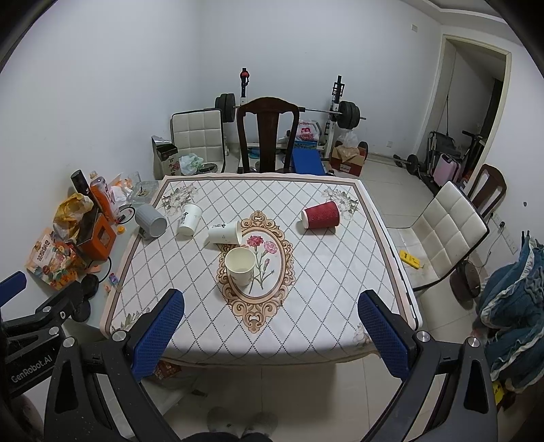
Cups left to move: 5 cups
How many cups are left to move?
There are 5 cups left to move.

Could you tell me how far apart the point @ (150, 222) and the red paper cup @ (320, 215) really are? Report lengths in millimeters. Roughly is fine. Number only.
546

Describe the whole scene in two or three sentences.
A table with a white patterned cover stands in a room with pale walls, and several cups are spread out on it. Chairs stand around the table, and a barbell is at the back near the wall. Dark gripper arms reach in from the bottom of the view.

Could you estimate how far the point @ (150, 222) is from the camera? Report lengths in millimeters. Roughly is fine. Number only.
595

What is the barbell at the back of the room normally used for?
Lifting weights for exercise

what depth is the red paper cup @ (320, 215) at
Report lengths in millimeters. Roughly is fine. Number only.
652

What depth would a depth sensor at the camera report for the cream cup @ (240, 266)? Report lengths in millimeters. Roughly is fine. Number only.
501

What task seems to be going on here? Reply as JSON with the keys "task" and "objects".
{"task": "handling cups on a table", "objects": ["cups", "table"]}

